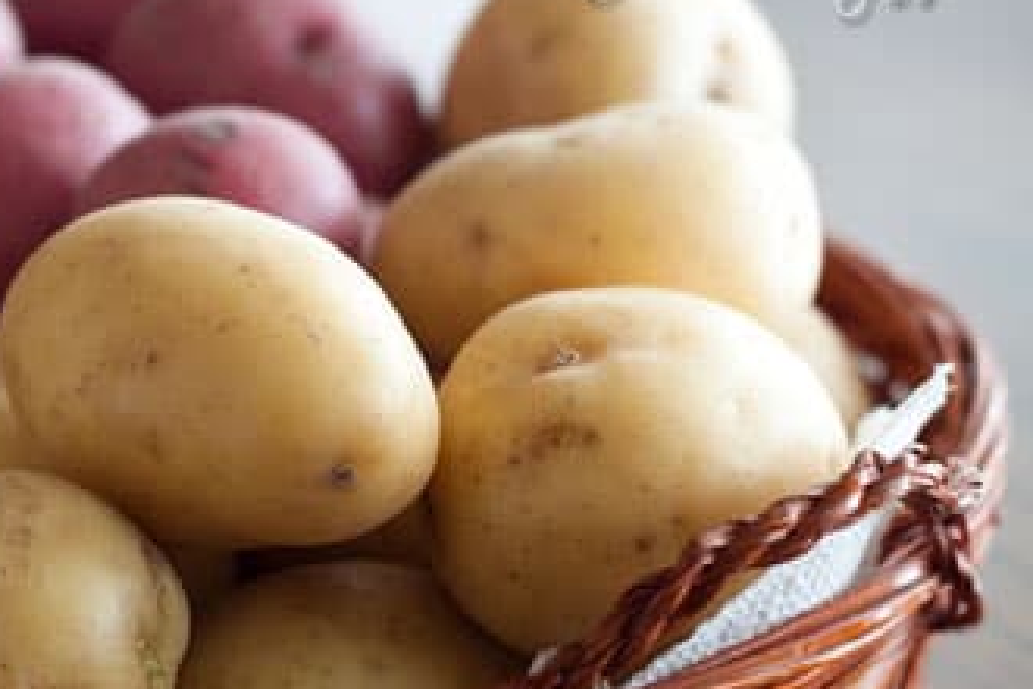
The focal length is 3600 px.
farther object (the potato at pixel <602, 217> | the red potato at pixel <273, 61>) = the red potato
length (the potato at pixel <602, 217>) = 7.4 cm
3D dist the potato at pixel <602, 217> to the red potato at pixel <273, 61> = 11.7 cm
